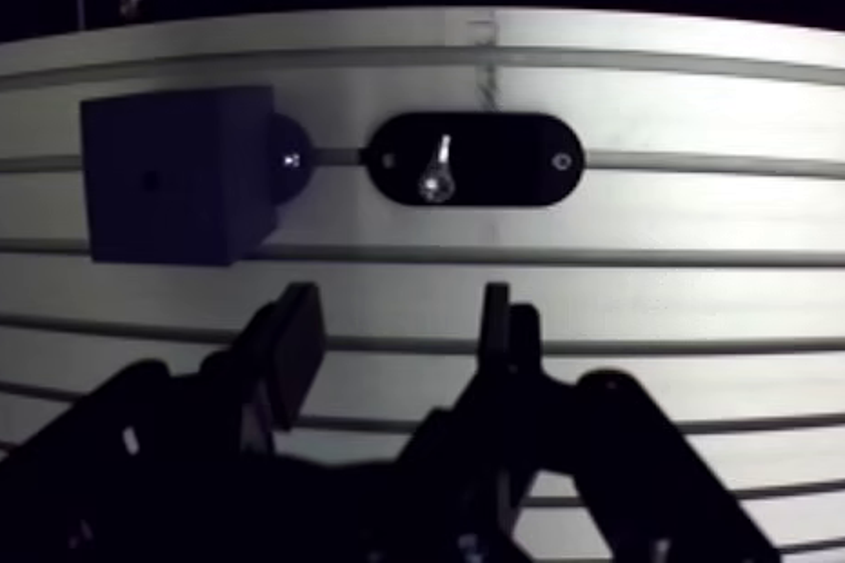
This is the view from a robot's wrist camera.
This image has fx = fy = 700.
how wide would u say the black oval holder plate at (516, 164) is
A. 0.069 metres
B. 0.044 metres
B
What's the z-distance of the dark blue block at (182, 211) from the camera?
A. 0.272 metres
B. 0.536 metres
A
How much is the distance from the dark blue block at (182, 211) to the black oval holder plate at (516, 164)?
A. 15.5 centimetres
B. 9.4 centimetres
A
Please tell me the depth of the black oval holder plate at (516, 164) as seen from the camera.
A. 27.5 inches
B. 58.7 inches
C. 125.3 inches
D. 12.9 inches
D
